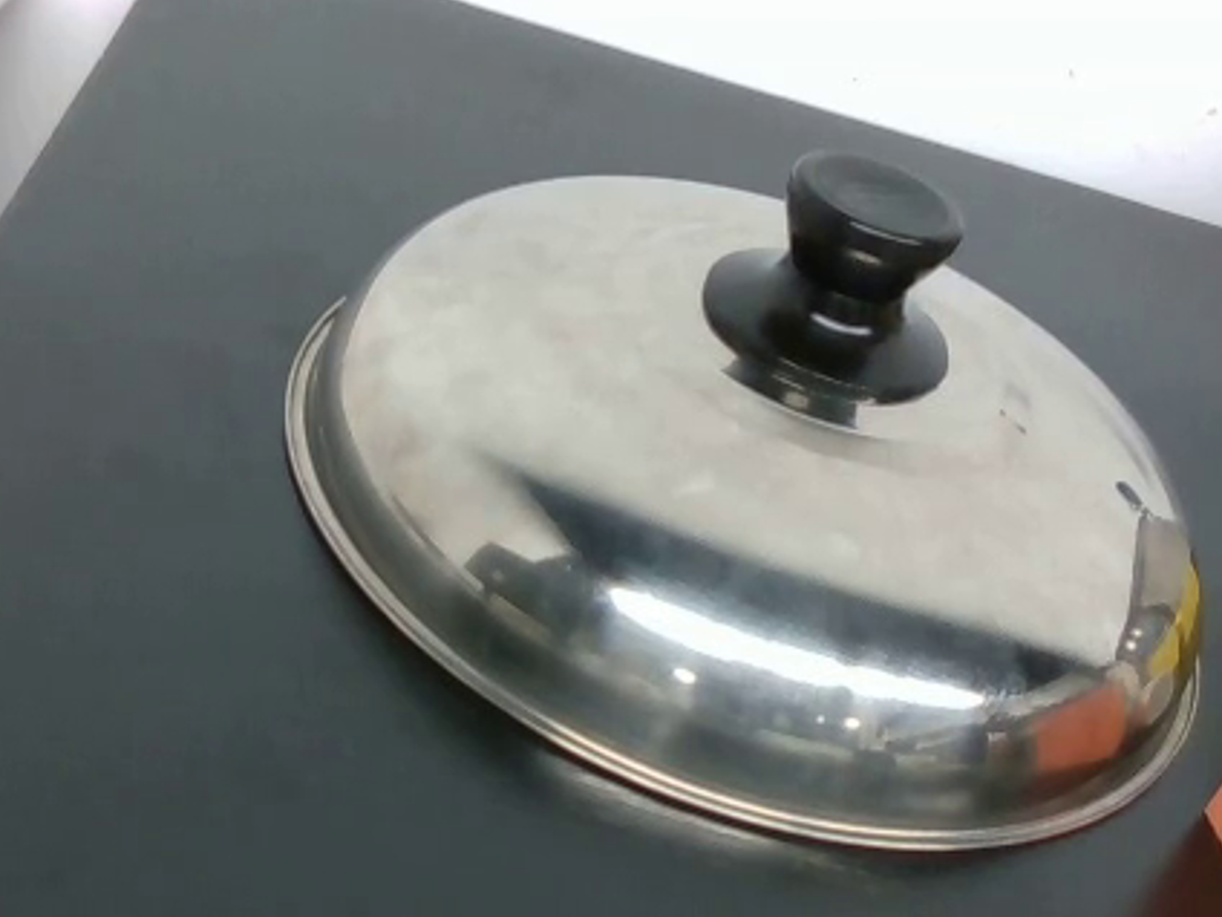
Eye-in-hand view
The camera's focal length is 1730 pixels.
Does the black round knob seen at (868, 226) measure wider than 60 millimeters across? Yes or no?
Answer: No.
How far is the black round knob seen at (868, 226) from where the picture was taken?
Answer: 13.6 inches.
